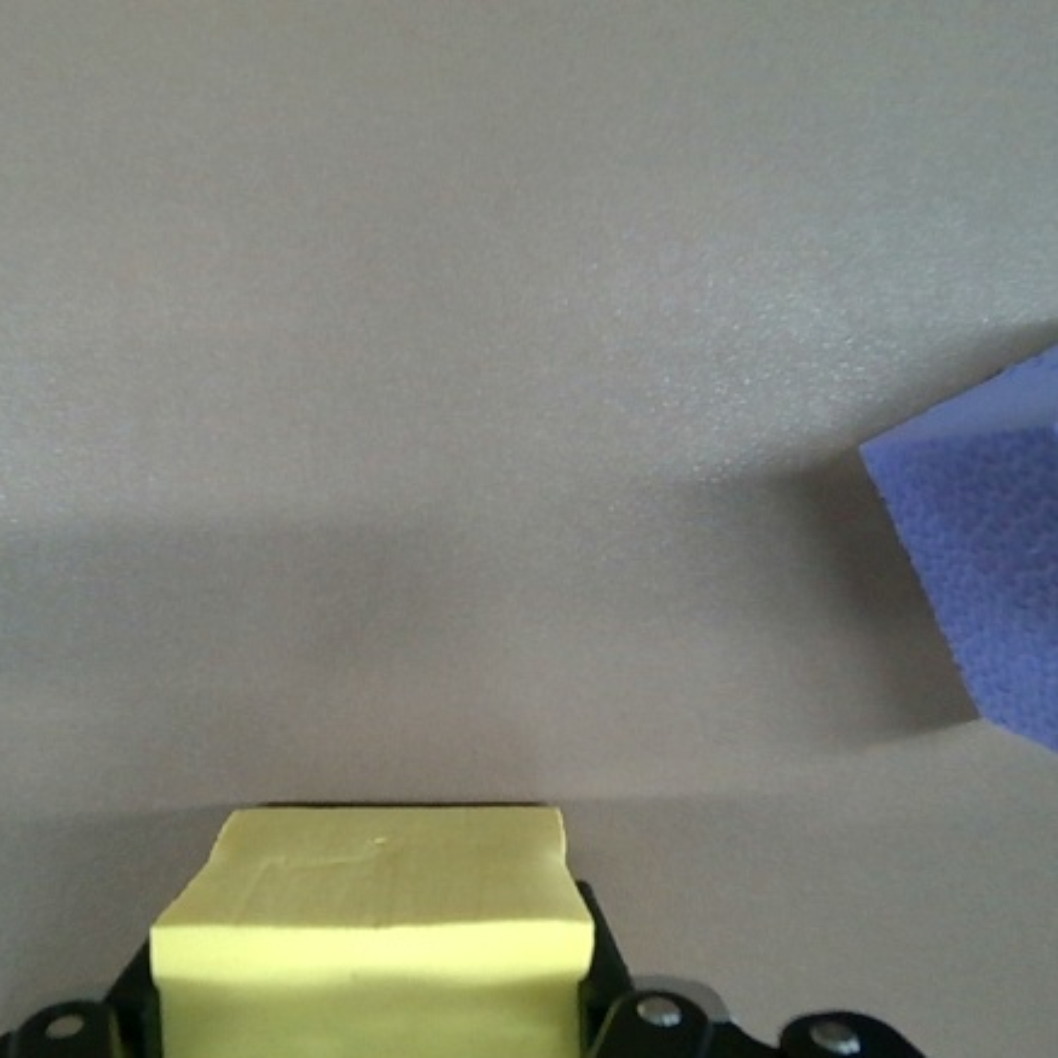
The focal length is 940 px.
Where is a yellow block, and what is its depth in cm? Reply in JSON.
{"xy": [370, 967], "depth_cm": 12.4}
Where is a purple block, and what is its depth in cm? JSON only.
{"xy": [1051, 493], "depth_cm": 12.4}
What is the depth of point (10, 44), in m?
0.171
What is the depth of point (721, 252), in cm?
17.2
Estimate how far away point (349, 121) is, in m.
0.171
